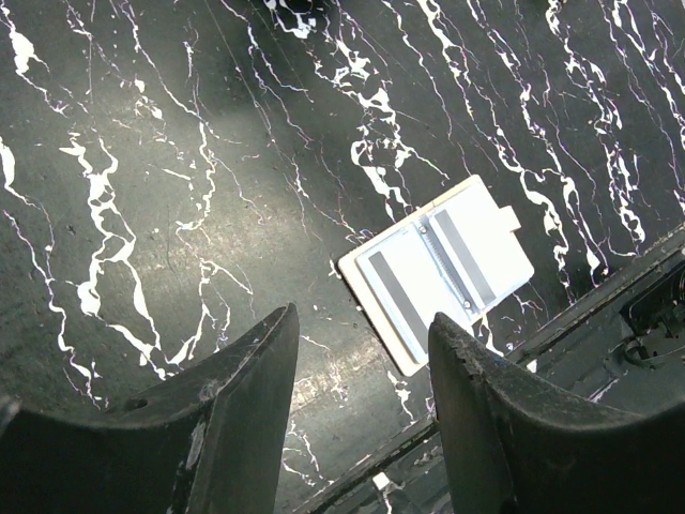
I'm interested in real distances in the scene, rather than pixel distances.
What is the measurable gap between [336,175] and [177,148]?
11.6cm

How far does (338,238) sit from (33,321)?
20.0cm

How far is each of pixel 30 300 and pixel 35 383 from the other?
4.9 centimetres

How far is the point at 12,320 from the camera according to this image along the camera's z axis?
27.5cm

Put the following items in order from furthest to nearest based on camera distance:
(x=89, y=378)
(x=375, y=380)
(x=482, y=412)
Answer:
(x=375, y=380) → (x=89, y=378) → (x=482, y=412)

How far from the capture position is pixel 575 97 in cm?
47.2

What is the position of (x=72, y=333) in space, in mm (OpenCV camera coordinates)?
(-162, 46, 284)

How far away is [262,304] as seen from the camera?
325 millimetres

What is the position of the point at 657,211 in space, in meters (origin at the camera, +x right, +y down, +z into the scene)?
(0.348, -0.050, 0.488)

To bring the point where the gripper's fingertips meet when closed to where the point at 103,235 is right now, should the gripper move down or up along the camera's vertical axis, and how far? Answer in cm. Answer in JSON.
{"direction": "up", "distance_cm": 3.3}

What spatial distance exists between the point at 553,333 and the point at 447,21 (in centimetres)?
30.6

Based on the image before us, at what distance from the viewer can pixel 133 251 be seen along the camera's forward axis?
0.995 feet

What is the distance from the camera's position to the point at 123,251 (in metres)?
0.301

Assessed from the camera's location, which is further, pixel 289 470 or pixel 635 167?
pixel 635 167

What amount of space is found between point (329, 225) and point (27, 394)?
8.46 inches

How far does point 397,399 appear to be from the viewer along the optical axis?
1.140 ft

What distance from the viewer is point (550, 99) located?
1.505 feet

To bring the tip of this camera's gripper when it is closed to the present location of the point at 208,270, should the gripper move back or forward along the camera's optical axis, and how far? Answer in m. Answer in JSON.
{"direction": "forward", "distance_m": 0.168}

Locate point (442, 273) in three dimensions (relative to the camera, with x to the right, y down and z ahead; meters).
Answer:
(0.080, 0.013, 0.367)

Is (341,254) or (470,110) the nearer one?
(341,254)

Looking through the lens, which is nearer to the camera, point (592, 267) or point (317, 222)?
point (317, 222)

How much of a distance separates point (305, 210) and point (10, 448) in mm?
316

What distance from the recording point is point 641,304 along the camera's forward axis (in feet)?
1.465

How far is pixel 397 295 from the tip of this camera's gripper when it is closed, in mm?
208

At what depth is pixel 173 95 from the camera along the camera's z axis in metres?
0.329

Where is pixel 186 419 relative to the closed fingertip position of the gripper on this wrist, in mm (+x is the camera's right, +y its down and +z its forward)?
(-27, 3, -84)

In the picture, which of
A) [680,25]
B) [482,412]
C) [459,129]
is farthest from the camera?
[680,25]
